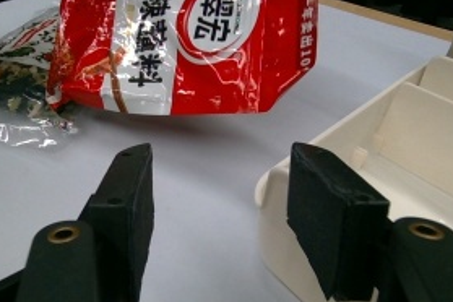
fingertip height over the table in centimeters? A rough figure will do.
The tips are 11 cm up.
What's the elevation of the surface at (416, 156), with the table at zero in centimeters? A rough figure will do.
It's 2 cm up.
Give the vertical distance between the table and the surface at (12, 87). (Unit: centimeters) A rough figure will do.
Its height is 2 cm.
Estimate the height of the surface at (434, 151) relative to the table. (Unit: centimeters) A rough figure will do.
It's 3 cm up.
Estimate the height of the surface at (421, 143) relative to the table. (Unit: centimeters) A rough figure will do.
It's 3 cm up.
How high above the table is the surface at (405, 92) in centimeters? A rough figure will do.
Its height is 6 cm.
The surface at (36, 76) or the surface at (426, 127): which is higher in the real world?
It's the surface at (426, 127).
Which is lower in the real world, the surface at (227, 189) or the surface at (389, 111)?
The surface at (227, 189) is lower.
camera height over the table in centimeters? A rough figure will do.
It's 19 cm up.
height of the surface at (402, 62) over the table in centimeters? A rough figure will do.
It's 0 cm up.
